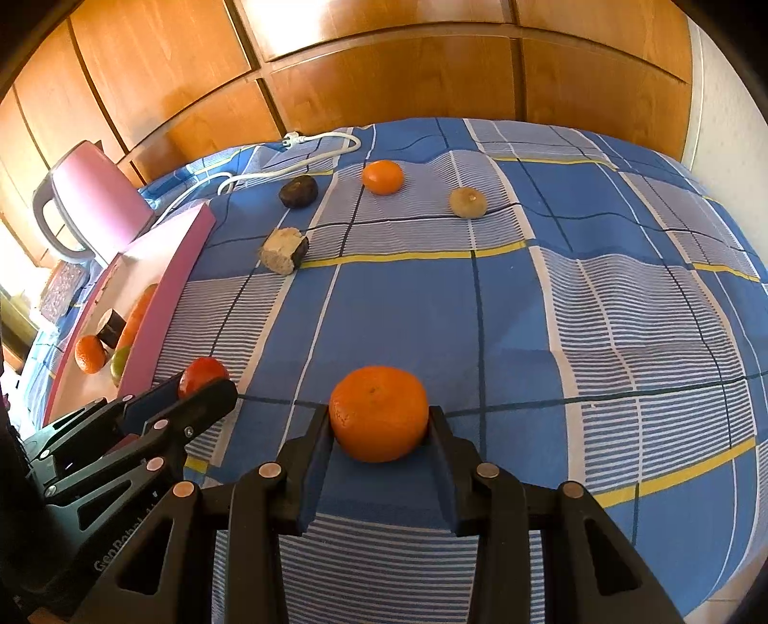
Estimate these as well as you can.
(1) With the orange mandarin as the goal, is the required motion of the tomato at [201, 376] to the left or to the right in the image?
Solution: Right
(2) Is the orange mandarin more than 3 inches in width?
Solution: No
